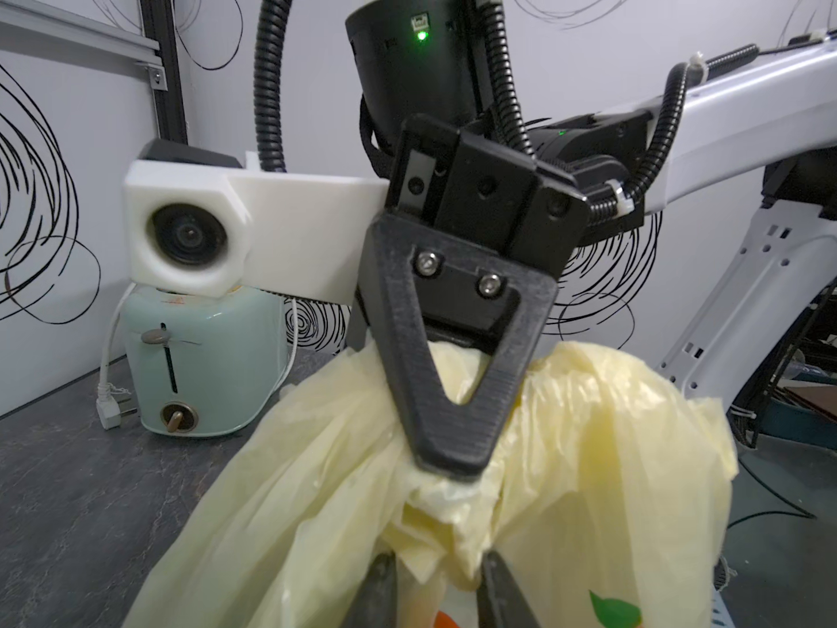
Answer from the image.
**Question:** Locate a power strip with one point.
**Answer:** This photo doesn't show any power strip.

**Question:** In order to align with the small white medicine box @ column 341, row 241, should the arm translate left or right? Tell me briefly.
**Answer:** I don't see a small white medicine box.

